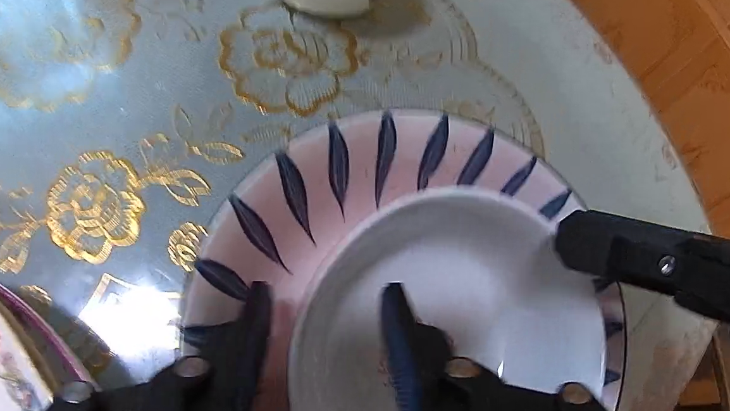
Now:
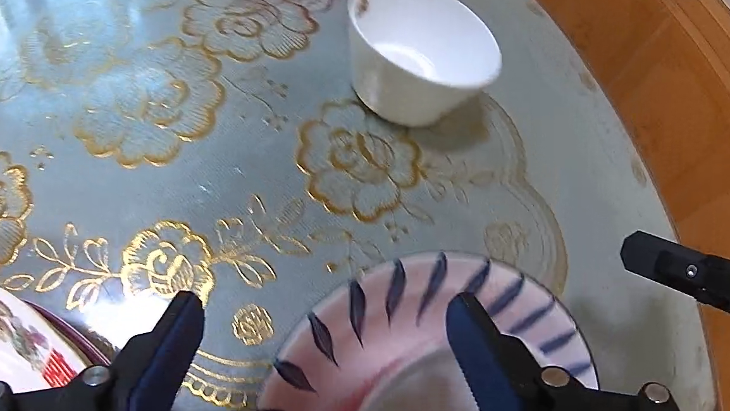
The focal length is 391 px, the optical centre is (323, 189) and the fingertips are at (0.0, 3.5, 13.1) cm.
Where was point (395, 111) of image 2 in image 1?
[319, 0]
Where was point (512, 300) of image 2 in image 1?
[487, 162]
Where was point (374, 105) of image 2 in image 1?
[297, 0]
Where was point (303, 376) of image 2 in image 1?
[241, 281]
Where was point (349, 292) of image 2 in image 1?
[277, 167]
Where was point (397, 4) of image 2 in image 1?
out of view
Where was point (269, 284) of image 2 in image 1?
[203, 199]
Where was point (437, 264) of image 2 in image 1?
[382, 125]
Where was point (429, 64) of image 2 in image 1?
out of view
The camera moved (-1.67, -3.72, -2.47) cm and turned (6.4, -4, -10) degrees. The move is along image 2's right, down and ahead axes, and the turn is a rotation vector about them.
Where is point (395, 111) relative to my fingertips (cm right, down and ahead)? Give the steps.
In image 1: (319, 0)
Lens distortion: too large to triangulate
Depth ≈ 26.2 cm
Right of the camera ≈ 4.9 cm
Down from the camera ≈ -5.4 cm
From the fingertips = (right, down, depth) − fingertips = (4.9, -5.4, 26.2) − (0.0, 3.5, 13.1) = (4.9, -8.9, 13.1) cm
Would closing now pinch that exact spot? no
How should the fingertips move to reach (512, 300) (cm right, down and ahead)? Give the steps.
In image 1: (487, 162)
Lens distortion: too large to triangulate
Depth ≈ 18.3 cm
Right of the camera ≈ 9.9 cm
Down from the camera ≈ 5.9 cm
From the fingertips = (right, down, depth) − fingertips = (9.9, 5.9, 18.3) − (0.0, 3.5, 13.1) = (9.9, 2.4, 5.2) cm
Would closing now pinch that exact spot? no
